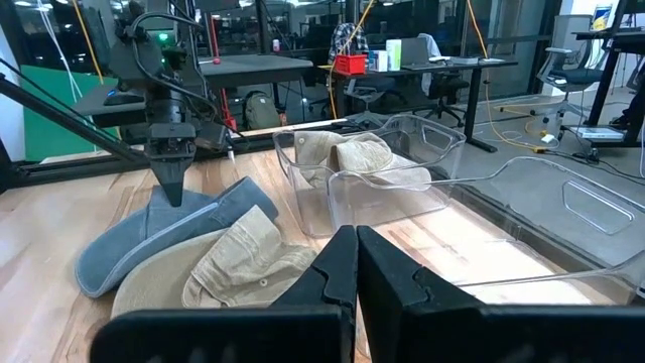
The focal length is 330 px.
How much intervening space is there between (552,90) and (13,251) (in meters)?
5.446

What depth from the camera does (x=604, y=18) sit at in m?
2.628

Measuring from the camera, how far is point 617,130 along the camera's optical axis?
9.292 ft

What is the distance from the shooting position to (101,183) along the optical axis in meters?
0.628

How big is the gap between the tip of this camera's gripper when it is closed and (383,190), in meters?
0.321

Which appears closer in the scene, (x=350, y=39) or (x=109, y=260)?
(x=109, y=260)

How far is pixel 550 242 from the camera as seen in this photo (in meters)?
0.371

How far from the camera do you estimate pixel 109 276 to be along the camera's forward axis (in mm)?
344

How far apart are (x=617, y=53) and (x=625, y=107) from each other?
784 mm

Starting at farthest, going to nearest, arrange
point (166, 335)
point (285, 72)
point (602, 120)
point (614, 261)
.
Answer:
point (602, 120) > point (285, 72) > point (614, 261) > point (166, 335)

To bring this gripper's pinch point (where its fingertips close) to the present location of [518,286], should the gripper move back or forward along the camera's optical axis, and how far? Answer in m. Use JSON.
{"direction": "forward", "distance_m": 0.227}

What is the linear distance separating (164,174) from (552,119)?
4129mm

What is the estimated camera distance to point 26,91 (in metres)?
0.576

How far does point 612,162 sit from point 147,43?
3.304 m

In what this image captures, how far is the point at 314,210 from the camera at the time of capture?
43.6cm

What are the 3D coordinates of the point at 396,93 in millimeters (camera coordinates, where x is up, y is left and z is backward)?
(964, -747, -3566)

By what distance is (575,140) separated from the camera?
302.6 cm

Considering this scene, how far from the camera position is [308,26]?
374.9 centimetres

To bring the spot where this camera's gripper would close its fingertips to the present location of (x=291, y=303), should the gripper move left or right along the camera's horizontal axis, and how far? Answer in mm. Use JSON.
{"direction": "left", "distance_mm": 17}

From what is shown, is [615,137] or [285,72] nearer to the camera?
[285,72]

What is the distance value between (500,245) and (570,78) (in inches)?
156.70

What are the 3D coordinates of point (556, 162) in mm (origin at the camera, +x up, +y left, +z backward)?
(151, -1863, -2638)

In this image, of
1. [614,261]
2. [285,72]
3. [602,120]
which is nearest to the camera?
[614,261]

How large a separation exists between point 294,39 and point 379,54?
1.750 meters

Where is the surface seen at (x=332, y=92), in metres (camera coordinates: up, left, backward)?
(0.769, -0.033, -2.816)

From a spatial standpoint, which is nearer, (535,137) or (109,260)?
(109,260)

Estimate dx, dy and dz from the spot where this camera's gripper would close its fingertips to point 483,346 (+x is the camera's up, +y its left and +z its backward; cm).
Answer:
(0.0, -0.7, 7.3)
